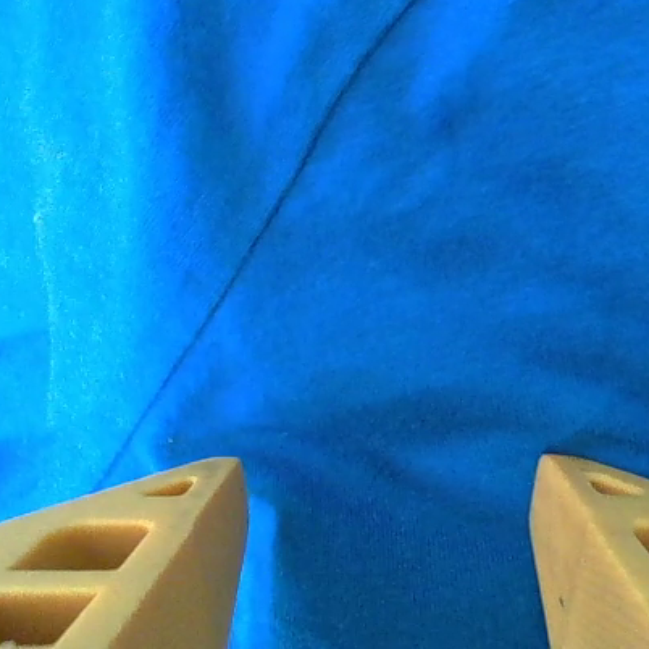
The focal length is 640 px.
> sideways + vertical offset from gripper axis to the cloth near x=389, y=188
The gripper should go 0.1 centimeters left and 4.1 centimeters up.
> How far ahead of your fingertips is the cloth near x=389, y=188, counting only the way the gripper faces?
Still 1.7 centimeters.
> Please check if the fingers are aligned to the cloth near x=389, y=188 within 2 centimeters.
Nope.
